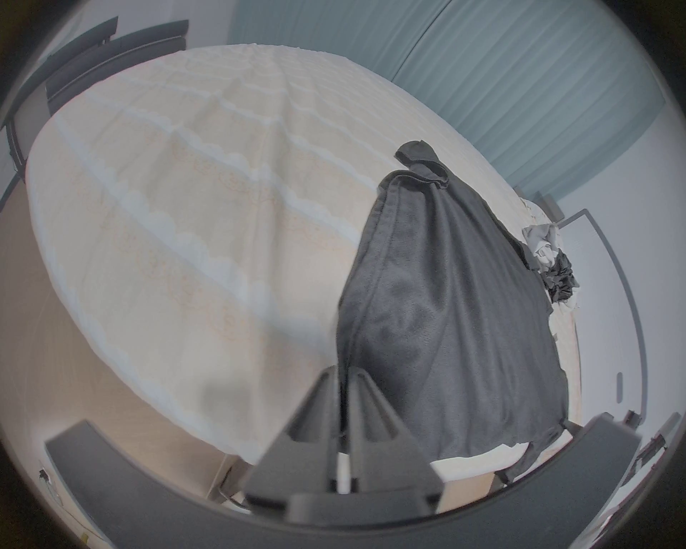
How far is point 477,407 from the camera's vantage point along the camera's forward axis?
113mm

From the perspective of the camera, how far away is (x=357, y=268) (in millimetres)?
122

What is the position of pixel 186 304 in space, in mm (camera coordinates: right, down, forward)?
(-78, 15, 76)

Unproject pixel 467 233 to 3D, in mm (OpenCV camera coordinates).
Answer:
(169, -54, 216)

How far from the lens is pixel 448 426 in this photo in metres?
0.10

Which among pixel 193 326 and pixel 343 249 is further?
pixel 343 249

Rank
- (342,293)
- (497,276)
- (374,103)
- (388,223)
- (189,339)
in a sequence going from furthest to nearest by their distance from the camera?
(374,103) → (497,276) → (388,223) → (342,293) → (189,339)

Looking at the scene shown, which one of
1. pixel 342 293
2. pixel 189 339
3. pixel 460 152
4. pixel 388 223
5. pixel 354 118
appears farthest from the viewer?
pixel 460 152

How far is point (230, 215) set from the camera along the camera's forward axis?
4.02 inches

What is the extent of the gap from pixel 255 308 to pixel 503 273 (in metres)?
0.32

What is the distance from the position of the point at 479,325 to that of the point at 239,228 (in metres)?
0.22

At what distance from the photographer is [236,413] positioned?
2.70 inches

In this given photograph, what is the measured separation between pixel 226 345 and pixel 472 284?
0.704 ft

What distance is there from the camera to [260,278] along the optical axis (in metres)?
0.10

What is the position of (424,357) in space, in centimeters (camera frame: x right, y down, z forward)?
(4.9, 4.9, 9.8)

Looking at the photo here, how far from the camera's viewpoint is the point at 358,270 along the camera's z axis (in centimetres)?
12.2

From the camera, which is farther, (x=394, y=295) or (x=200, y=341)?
(x=394, y=295)

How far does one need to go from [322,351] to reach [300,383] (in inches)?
0.80

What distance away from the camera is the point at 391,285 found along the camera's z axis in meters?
0.12

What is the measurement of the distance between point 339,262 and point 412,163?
199mm

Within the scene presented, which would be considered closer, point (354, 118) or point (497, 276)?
point (497, 276)

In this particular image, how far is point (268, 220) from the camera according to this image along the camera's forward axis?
0.363 feet

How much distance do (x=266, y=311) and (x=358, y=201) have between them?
4.59 inches
